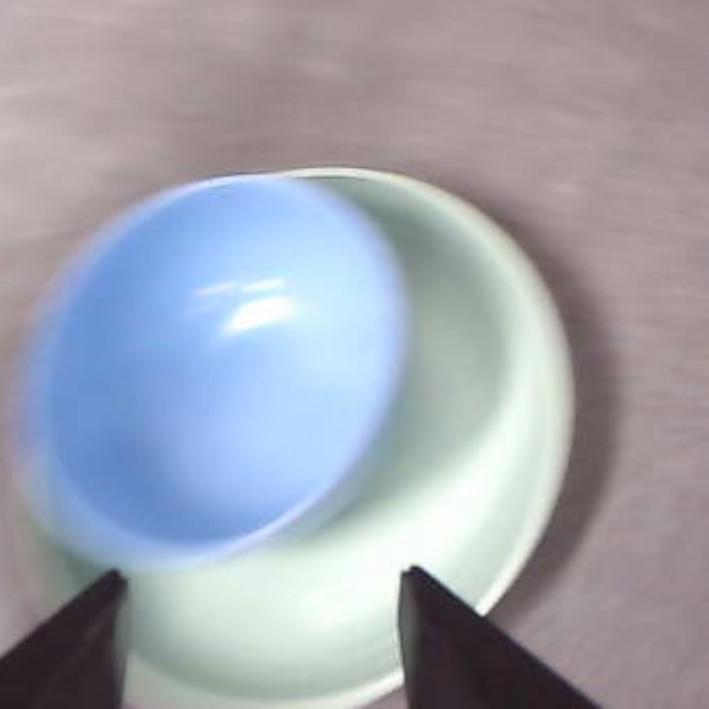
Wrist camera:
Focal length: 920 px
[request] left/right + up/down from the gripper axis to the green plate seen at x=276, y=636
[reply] 0.5 cm right, 11.9 cm down
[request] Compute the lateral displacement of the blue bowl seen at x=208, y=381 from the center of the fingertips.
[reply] 1.9 cm left
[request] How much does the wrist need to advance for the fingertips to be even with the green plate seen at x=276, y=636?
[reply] 15.2 cm
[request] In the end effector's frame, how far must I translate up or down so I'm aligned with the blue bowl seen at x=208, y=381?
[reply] 5.5 cm down
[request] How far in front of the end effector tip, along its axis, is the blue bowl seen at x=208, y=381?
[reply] 22.1 cm
